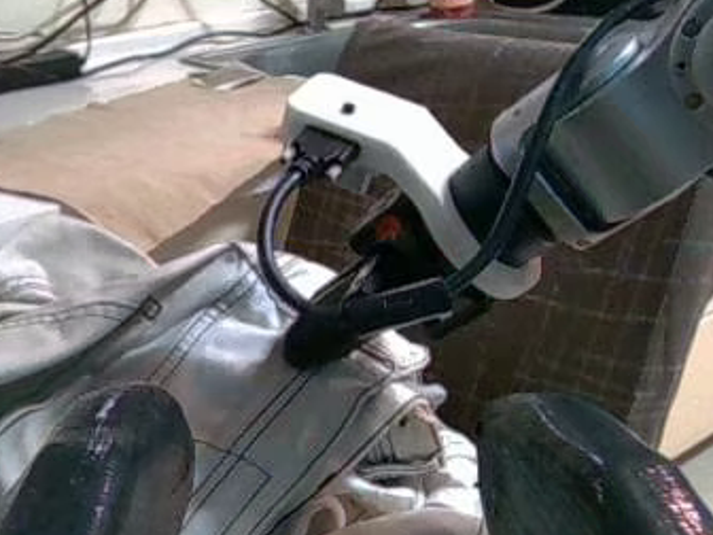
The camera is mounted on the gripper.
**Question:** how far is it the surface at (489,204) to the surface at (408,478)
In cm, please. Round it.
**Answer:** 18 centimetres or so.

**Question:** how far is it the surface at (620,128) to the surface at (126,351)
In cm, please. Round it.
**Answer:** 23 centimetres or so.

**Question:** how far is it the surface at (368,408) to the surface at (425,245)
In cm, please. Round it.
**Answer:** 9 centimetres or so.

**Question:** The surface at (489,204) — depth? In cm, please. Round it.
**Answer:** That's 33 centimetres.

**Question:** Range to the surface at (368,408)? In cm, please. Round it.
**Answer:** About 39 centimetres.

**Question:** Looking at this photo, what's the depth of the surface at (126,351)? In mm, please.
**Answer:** It's 392 millimetres away.

